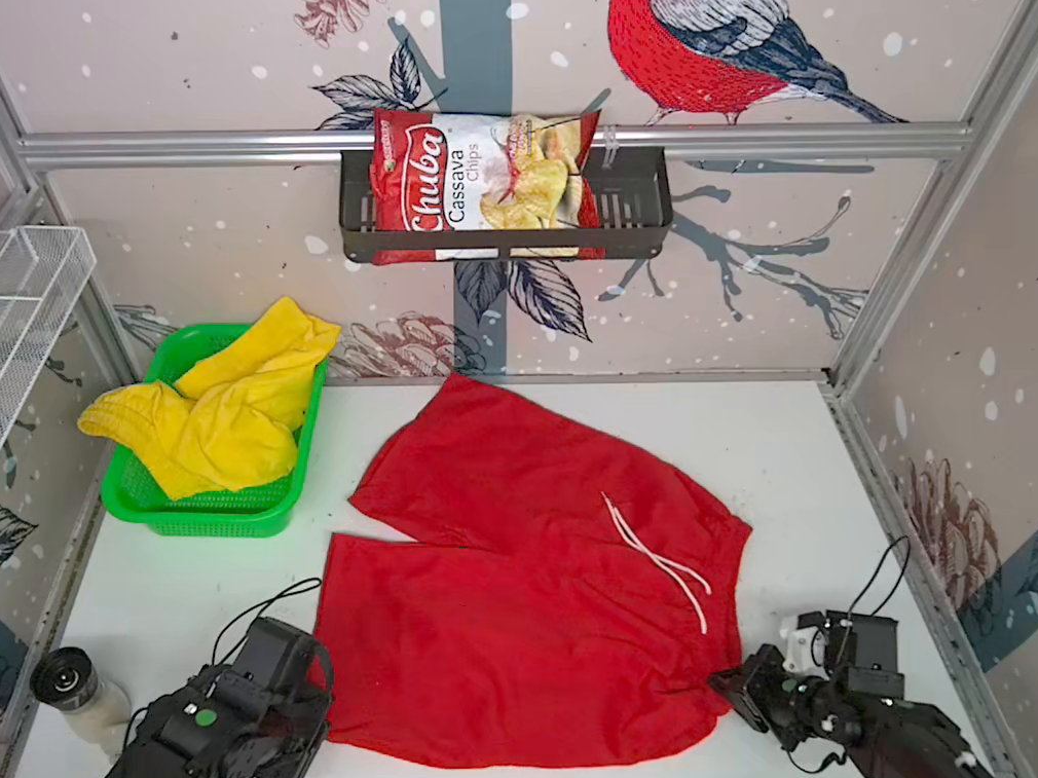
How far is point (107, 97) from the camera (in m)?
0.912
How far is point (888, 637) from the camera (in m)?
0.697
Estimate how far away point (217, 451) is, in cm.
105.2
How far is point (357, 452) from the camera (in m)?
1.137
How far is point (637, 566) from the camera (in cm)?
100.4
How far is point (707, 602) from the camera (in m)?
0.949
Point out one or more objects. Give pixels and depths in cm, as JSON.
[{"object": "yellow shorts", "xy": [231, 417], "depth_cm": 106.1}, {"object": "green plastic basket", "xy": [131, 493], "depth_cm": 102.0}, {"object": "white wire mesh basket", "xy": [31, 274], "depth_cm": 93.1}, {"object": "red Chuba chips bag", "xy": [430, 171], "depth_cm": 89.0}]
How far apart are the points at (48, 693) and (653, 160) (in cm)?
93.3
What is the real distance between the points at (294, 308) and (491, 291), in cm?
30.8
